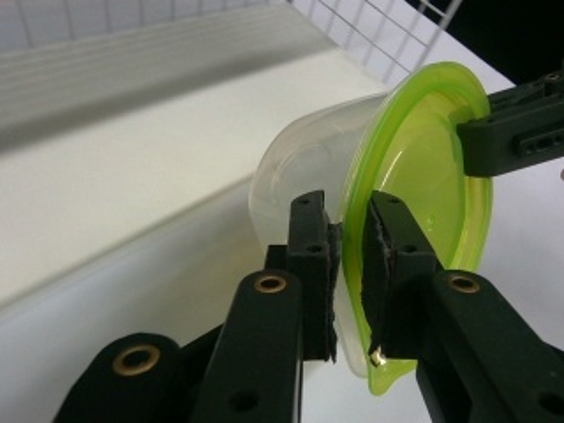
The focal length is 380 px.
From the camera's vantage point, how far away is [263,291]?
0.068 metres

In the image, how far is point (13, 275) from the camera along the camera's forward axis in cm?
17.8

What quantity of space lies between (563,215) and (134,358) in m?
0.381

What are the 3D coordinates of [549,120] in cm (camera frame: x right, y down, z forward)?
(10.1, -3.4, 13.7)

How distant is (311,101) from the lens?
0.301 meters

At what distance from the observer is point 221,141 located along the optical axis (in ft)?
0.833

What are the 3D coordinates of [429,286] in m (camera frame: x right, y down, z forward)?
(0.028, 0.014, 0.070)

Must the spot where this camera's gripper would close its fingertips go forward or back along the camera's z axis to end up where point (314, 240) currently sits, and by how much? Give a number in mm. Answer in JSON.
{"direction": "back", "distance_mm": 32}

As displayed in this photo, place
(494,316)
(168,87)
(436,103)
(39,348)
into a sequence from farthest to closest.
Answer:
(168,87), (39,348), (436,103), (494,316)

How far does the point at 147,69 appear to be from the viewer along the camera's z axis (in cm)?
27.3

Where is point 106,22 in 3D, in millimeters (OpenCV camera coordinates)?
(-130, -141, 292)

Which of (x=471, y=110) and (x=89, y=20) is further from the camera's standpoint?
(x=89, y=20)

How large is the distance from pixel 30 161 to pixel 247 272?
0.426 ft

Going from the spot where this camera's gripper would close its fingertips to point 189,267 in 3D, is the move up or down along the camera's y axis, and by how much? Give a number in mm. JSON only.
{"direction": "down", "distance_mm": 23}

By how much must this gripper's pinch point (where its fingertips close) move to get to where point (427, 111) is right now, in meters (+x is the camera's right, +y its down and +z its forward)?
(0.037, -0.045, 0.026)

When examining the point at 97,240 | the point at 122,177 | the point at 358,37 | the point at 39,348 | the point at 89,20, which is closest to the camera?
the point at 39,348

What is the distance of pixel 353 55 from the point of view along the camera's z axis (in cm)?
35.6

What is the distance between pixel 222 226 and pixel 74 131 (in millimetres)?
101

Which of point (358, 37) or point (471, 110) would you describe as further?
point (358, 37)

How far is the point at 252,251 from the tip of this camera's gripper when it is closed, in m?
0.123

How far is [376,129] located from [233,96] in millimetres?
195

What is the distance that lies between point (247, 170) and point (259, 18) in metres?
0.178

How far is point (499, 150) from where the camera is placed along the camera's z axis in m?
0.138

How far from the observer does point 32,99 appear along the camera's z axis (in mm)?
234

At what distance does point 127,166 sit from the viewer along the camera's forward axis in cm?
22.5

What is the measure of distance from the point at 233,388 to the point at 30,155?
0.215 m

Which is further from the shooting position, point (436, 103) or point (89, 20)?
point (89, 20)
